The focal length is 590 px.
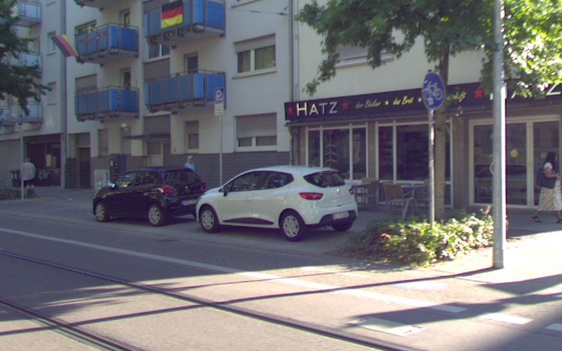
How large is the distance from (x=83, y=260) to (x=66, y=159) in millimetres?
24898

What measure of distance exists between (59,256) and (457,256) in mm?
6957

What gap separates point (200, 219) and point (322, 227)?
11.4ft

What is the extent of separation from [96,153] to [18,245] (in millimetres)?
18996

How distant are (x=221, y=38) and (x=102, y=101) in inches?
294

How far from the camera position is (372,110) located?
17.4m

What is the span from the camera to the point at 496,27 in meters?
8.48

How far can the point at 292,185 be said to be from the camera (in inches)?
468

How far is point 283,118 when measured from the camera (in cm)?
2103

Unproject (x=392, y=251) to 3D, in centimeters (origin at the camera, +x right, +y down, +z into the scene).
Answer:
(185, 123, 977)

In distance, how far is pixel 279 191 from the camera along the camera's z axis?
11979 millimetres

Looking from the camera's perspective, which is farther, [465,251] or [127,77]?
[127,77]

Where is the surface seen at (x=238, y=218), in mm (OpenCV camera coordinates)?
(-895, 896, 12862)

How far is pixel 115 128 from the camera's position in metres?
29.7

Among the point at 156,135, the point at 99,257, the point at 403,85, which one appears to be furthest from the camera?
the point at 156,135

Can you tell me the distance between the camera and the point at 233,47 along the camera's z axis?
23114 millimetres

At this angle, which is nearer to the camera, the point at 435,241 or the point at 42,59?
the point at 435,241

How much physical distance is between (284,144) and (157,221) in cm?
711

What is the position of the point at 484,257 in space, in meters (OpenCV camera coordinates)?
(3.30, 1.30, 9.42)

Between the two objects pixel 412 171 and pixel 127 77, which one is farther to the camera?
pixel 127 77

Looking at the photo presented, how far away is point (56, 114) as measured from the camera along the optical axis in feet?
112

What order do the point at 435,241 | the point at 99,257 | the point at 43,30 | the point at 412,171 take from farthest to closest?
the point at 43,30
the point at 412,171
the point at 99,257
the point at 435,241

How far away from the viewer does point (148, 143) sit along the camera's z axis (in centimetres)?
2655
